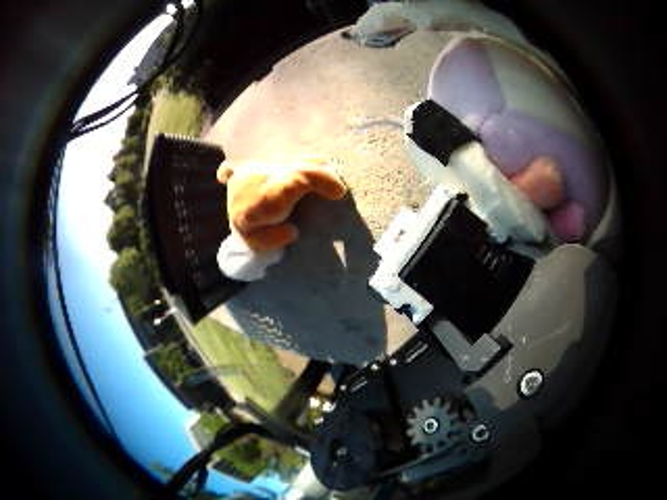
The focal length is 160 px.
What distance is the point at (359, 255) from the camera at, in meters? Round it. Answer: I'd estimate 0.19 m.
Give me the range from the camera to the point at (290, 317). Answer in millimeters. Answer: About 295 mm.
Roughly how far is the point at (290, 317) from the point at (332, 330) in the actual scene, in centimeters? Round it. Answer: ~9 cm
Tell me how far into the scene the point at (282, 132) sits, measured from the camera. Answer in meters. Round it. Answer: It's 0.19 m away.
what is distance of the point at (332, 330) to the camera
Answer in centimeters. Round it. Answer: Close to 26 cm.
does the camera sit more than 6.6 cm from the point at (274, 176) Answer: Yes
